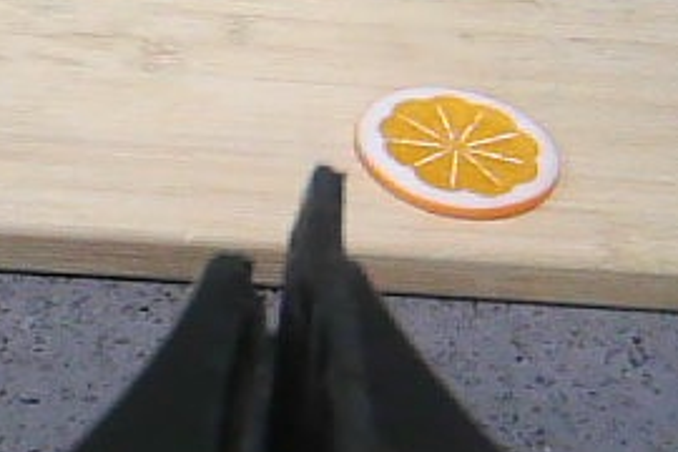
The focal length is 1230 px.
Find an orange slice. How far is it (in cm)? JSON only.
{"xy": [458, 154], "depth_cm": 35.0}
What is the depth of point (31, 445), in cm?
27.9
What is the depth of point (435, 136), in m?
0.356
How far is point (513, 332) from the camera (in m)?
0.322
